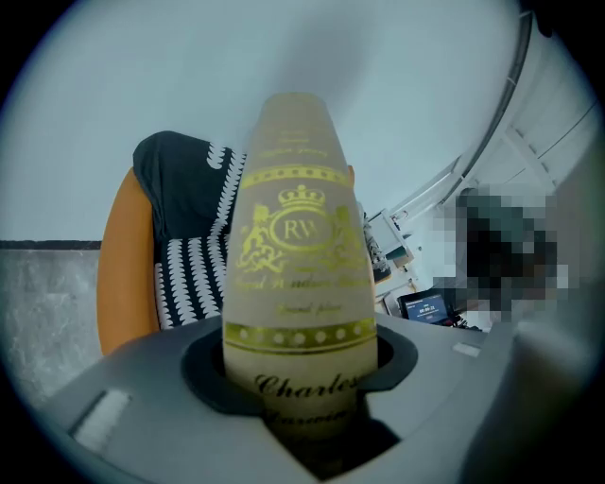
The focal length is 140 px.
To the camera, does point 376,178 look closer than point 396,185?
Yes

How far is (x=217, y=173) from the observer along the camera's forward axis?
34.6 cm

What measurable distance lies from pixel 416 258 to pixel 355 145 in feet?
18.572

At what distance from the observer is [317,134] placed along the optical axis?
0.076m

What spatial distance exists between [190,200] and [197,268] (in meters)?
0.204

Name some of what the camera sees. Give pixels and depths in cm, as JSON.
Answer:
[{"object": "cover", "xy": [297, 254], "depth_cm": 5.1}]

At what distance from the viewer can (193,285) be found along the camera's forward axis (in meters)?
0.341

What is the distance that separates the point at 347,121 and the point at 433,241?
5.861m

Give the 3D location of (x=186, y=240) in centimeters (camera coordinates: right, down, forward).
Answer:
(-39.1, 0.5, 40.7)

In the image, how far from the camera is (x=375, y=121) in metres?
0.459

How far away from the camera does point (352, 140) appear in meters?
0.523

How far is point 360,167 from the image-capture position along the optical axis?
28.27 inches

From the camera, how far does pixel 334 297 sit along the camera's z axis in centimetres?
4.8

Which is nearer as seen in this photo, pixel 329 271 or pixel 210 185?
pixel 329 271

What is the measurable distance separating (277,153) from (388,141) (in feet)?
2.741

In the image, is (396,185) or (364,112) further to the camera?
(396,185)

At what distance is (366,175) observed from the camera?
805 mm

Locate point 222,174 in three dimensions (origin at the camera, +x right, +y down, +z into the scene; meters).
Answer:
(-0.226, -0.184, 0.356)
